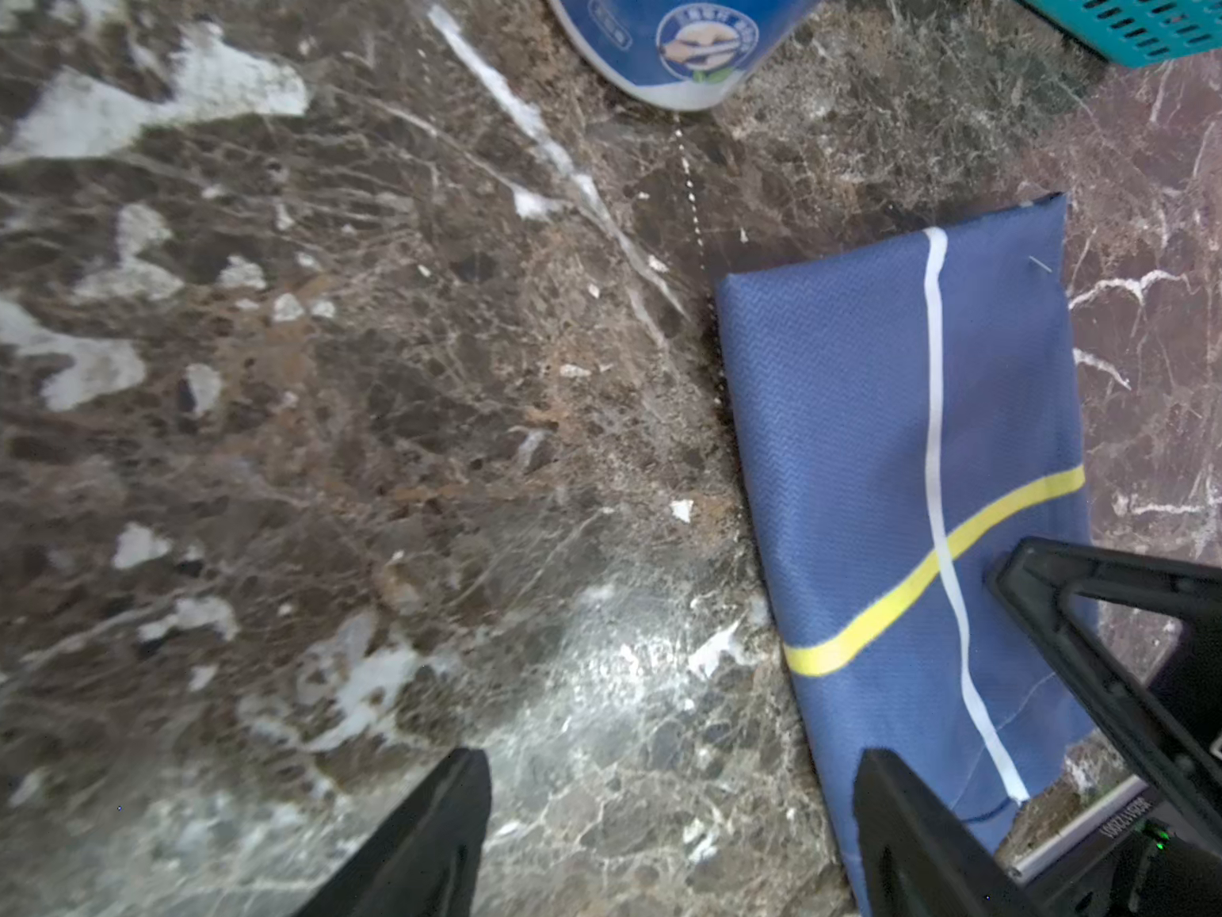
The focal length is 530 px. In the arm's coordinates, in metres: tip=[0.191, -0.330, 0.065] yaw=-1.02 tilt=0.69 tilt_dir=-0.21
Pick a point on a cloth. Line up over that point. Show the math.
Cloth: pixel (897, 351)
Going straight down, the gripper lands at: (577, 680)
Offset right in the picture ≈ 0.097 m
Offset up in the picture ≈ 0.087 m
Picture right, in the arm's axes = (cos(yaw), sin(yaw)) = (cos(-1.02), sin(-1.02)) = (0.523, -0.852)
Picture up, in the arm's axes = (-sin(yaw), cos(yaw)) = (0.852, 0.523)
Move = offset right × picture right + offset up × picture up = 0.097 × (0.523, -0.852) + 0.087 × (0.852, 0.523) = (0.125, -0.037) m
Target = tip + move = (0.191, -0.330) + (0.125, -0.037) = (0.316, -0.367) m
Length of the move = √(0.125² + (-0.037)²) = 0.130 m
Lined up before moving (within 0.02 m)? 0.130 ≥ 0.02, so no
